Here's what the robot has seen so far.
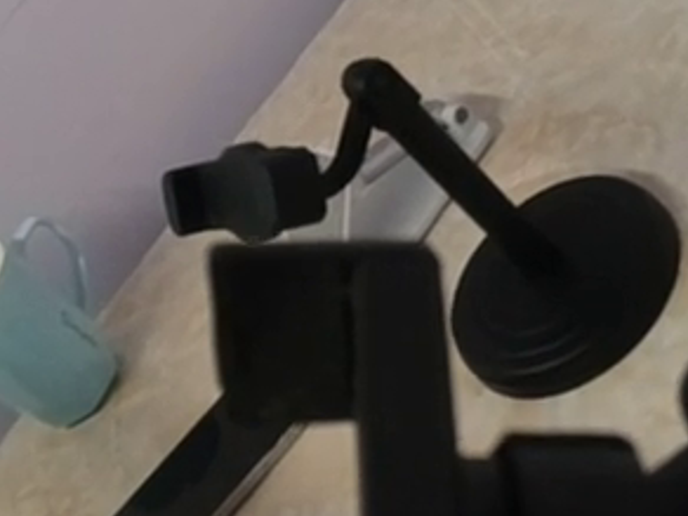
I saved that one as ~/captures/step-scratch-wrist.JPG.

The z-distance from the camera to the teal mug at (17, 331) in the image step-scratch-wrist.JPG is 0.706 metres.
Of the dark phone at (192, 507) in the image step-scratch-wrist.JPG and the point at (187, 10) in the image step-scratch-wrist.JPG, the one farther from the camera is the point at (187, 10) in the image step-scratch-wrist.JPG.
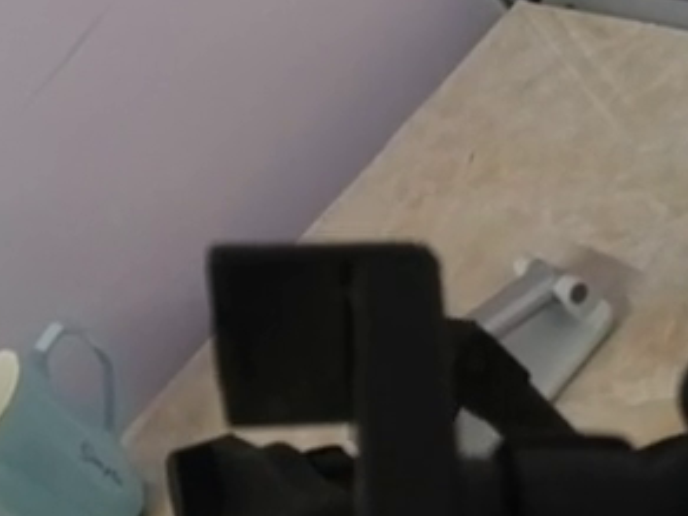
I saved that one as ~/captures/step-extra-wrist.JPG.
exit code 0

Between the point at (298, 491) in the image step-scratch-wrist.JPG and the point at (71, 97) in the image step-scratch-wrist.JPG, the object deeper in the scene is the point at (71, 97) in the image step-scratch-wrist.JPG.
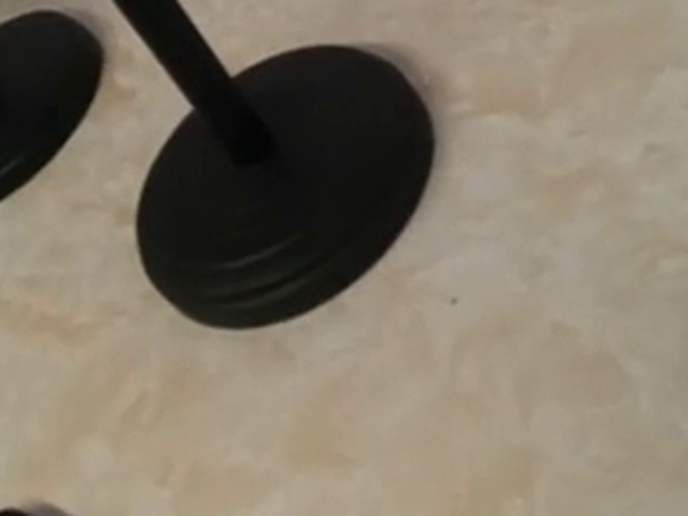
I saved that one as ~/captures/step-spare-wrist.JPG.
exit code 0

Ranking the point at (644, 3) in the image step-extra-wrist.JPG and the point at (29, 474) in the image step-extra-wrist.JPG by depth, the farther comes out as the point at (644, 3) in the image step-extra-wrist.JPG.
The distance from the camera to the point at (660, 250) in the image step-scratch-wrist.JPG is 0.504 metres.
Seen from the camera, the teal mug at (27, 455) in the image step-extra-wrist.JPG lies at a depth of 0.601 metres.
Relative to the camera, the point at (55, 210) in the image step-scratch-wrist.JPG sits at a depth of 0.861 metres.
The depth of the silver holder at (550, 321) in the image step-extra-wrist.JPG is 0.538 metres.
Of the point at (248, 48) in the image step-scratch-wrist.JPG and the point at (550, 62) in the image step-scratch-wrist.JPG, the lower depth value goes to the point at (550, 62) in the image step-scratch-wrist.JPG.
